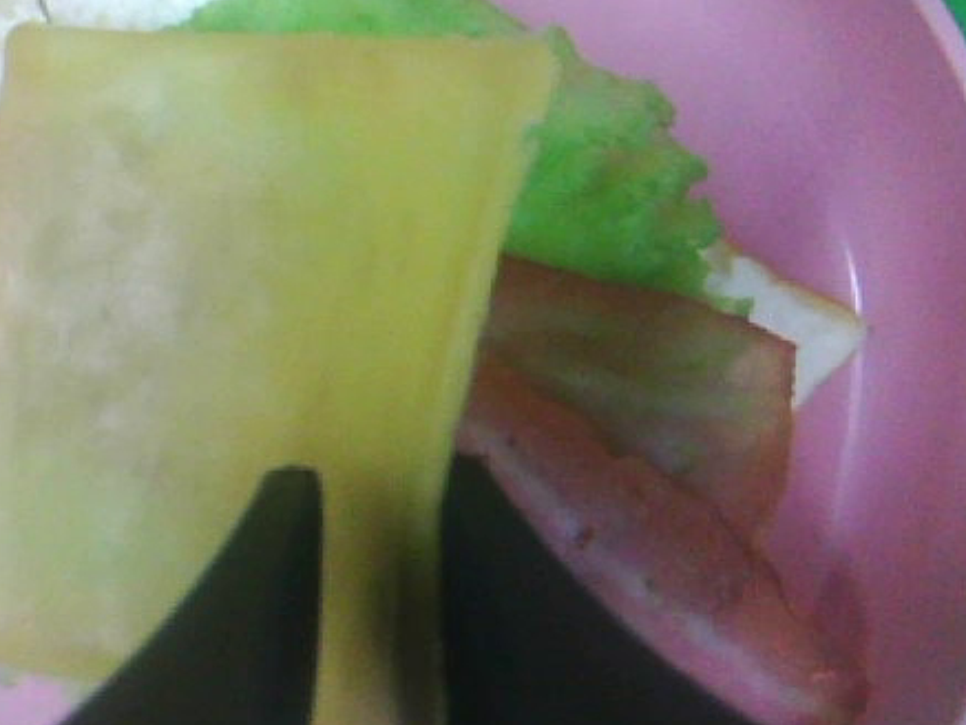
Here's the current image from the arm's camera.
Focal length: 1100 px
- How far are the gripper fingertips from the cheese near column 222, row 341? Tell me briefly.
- approx 2.7 cm
